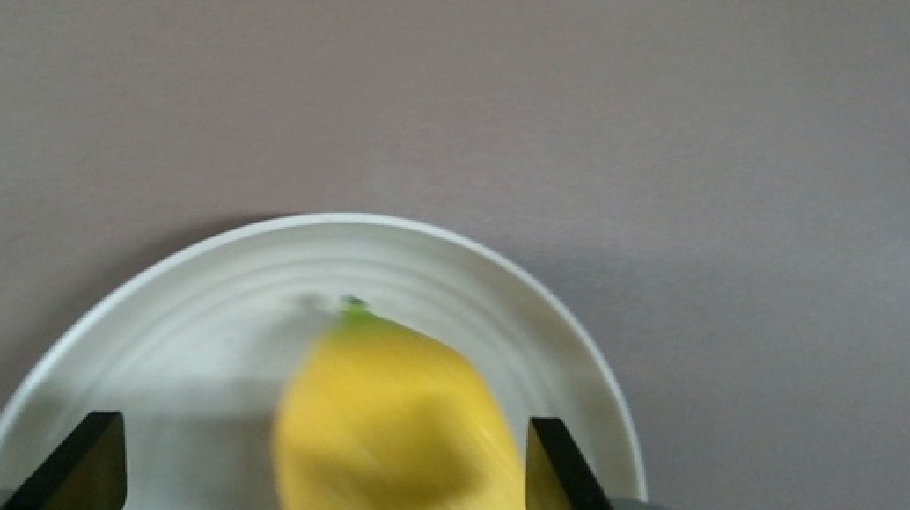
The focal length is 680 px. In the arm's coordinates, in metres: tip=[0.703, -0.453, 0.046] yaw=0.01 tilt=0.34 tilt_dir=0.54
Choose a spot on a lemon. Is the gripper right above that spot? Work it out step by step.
Lemon: at (396, 458)
Going straight down, the gripper lands at: (327, 450)
Error right in the picture ≈ 0.014 m
Error up in the picture ≈ 0.000 m
Picture right, in the arm's axes = (cos(yaw), sin(yaw)) = (cos(0.01), sin(0.01)) = (1.000, 0.010)
Picture up, in the arm's axes = (-sin(yaw), cos(yaw)) = (-0.010, 1.000)
Move = error right × picture right + error up × picture up = 0.014 × (1.000, 0.010) + 0.000 × (-0.010, 1.000) = (0.014, 0.000) m
Target = tip + move = (0.703, -0.453) + (0.014, 0.000) = (0.717, -0.453) m
Distance to move = √(0.014² + 0.000²) = 0.014 m
Lined up (within 0.02 m)? 0.014 < 0.02, so yes
